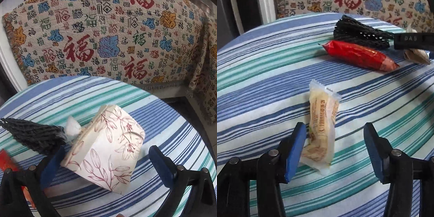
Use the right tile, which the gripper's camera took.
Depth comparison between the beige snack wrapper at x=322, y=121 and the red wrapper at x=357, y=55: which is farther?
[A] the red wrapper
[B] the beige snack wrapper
A
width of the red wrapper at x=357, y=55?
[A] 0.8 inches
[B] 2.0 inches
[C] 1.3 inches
C
